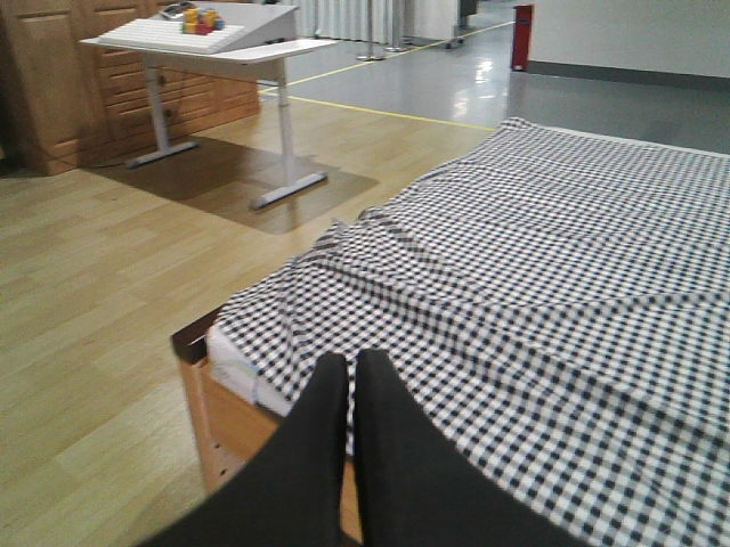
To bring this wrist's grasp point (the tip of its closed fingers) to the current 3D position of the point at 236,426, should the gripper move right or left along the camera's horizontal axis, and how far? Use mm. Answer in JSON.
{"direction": "left", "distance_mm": 194}

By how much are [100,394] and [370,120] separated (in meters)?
2.839

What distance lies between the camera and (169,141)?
3462 millimetres

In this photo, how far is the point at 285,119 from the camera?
2557mm

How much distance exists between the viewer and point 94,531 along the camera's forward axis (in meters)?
1.134

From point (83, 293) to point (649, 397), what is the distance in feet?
5.876

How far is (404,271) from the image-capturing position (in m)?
1.028

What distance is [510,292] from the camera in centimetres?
96.3

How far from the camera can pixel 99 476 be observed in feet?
4.106

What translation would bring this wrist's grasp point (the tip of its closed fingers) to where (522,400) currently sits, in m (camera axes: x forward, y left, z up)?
(0.602, -0.216, -0.162)

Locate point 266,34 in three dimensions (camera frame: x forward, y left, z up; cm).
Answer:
(253.5, 38.7, 96.2)

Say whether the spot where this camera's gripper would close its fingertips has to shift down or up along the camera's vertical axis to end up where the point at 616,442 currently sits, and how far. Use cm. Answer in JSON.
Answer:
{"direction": "down", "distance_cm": 19.5}

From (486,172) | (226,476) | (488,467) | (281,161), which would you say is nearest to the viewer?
(488,467)

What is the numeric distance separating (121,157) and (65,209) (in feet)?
2.489

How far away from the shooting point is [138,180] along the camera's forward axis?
293.4 centimetres

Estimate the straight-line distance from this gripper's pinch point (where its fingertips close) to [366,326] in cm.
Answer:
76.2

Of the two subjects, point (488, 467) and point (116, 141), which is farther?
point (116, 141)

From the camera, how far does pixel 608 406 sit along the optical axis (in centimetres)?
70.7

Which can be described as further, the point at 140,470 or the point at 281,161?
the point at 281,161

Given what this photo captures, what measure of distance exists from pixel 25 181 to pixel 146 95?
82.6cm

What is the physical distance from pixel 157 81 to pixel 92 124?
42.6 cm

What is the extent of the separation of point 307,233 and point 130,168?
1.346 metres

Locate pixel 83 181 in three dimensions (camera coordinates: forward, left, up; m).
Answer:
(2.938, 1.390, 0.351)

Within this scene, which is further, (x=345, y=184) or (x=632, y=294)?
(x=345, y=184)

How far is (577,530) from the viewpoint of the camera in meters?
0.588

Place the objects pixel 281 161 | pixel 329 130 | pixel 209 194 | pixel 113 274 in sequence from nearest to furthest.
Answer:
pixel 113 274 → pixel 209 194 → pixel 281 161 → pixel 329 130

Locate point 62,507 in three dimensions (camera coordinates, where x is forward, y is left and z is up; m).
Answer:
(1.184, 0.605, -0.538)
